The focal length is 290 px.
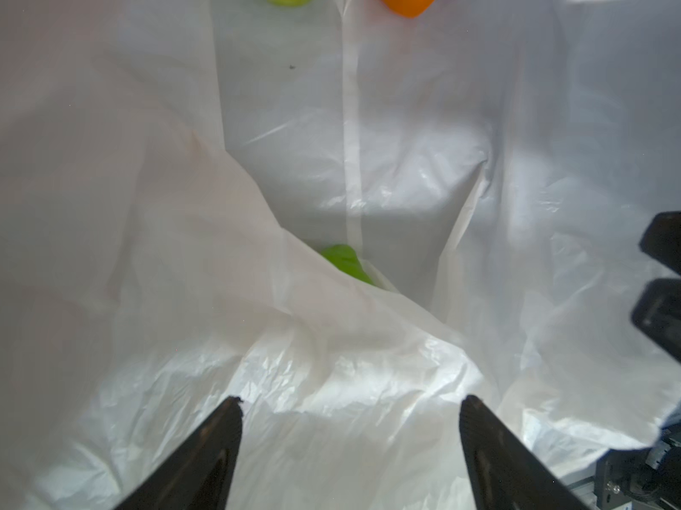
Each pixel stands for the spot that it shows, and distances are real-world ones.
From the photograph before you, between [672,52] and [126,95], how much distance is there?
506mm

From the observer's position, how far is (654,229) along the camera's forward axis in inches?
4.07

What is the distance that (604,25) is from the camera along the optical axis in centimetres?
25.9

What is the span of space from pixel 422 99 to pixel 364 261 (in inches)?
5.03

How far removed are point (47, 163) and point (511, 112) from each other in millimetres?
333

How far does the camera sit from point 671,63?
287mm

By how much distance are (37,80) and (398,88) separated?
22.0 cm

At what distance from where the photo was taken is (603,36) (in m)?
0.261

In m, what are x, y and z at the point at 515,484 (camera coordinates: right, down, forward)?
(0.041, 0.050, 0.066)

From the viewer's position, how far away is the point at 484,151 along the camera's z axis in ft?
0.787

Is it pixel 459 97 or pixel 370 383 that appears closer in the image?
pixel 370 383

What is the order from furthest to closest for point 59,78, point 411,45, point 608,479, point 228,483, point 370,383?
point 608,479 > point 411,45 > point 59,78 > point 370,383 > point 228,483

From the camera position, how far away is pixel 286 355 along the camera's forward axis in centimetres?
13.3

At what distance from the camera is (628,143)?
0.930 feet

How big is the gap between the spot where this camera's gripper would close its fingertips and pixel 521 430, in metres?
0.106

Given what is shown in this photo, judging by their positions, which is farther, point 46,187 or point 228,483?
point 46,187

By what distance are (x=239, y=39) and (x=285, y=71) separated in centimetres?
3.2

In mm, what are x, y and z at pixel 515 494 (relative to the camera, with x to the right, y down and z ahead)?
(42, 53, 67)

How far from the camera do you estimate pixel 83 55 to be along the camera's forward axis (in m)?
0.168

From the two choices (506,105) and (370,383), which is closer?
(370,383)

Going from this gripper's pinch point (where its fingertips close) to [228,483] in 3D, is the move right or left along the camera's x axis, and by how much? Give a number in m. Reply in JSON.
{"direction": "left", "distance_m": 0.035}

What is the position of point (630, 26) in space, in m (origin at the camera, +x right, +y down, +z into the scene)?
(0.288, -0.212, 0.267)

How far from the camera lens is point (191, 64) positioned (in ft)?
0.592

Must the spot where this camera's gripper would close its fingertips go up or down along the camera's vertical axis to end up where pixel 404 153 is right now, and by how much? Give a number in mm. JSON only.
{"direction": "up", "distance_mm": 124}

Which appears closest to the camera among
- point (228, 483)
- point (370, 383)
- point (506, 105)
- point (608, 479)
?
point (228, 483)

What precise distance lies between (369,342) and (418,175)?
14.1 cm

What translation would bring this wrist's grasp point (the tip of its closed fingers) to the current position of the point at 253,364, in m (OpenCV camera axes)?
(-0.043, -0.003, 0.037)
